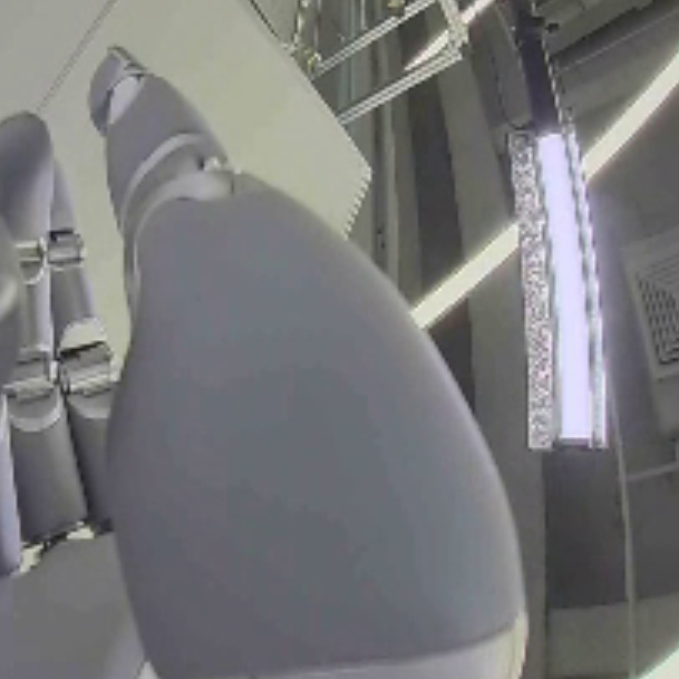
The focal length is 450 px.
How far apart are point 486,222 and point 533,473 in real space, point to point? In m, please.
1.115 metres.
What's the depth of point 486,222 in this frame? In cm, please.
263.2 centimetres.
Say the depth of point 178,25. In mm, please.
1192 millimetres.
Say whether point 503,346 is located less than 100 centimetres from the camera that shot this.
No.
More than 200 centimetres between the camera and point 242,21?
No.
